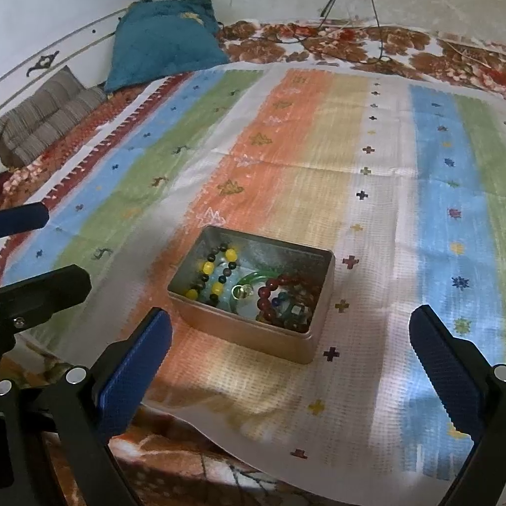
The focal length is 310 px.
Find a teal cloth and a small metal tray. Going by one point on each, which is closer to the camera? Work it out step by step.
Teal cloth: pixel (159, 38), depth ≈ 75.1 cm
Small metal tray: pixel (259, 253), depth ≈ 32.5 cm
Depths: 32.5 < 75.1
Closer to the camera: small metal tray
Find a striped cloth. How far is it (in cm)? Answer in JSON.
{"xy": [476, 206], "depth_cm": 40.0}
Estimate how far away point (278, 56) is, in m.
0.822
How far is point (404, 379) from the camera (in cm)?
24.8
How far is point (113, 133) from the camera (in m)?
0.609
